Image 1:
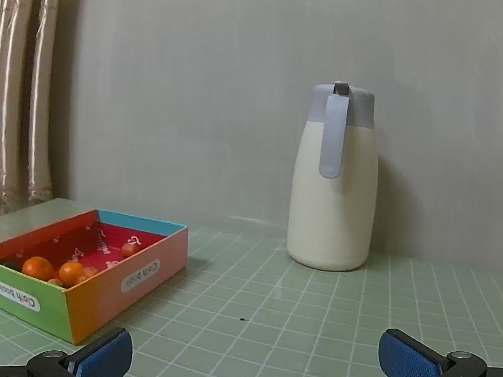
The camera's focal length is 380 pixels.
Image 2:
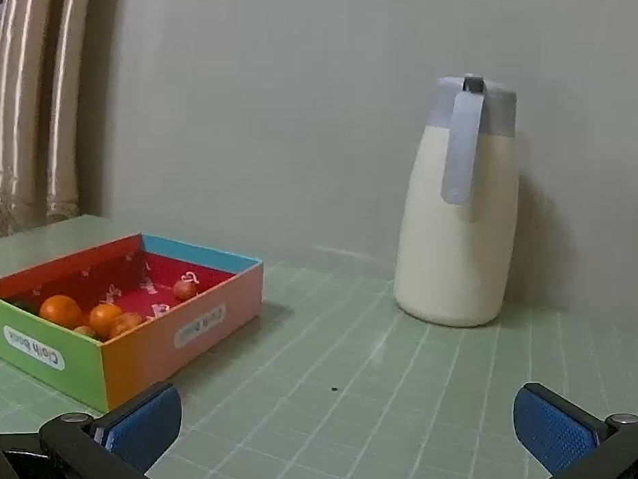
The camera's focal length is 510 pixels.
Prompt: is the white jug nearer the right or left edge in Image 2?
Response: right

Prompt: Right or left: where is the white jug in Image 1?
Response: right

